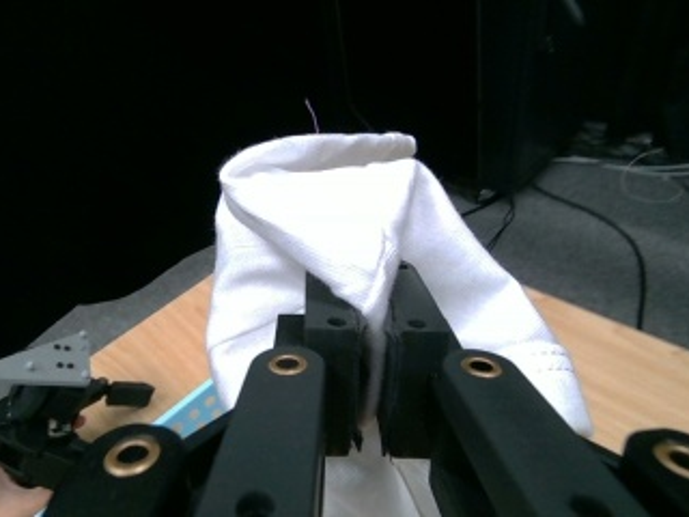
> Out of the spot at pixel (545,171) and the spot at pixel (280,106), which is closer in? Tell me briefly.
The spot at pixel (280,106) is closest.
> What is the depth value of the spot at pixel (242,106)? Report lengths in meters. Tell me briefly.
Its depth is about 1.30 meters.
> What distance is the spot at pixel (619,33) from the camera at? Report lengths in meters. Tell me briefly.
1.68 meters.
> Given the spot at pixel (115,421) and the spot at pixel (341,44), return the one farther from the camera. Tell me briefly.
It would be the spot at pixel (341,44).
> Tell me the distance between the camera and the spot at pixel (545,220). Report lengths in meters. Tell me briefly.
It's roughly 1.57 meters from the lens.
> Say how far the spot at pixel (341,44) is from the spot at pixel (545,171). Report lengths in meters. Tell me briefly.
~0.93 meters
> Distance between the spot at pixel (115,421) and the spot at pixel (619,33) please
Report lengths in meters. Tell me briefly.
They're about 1.96 meters apart.
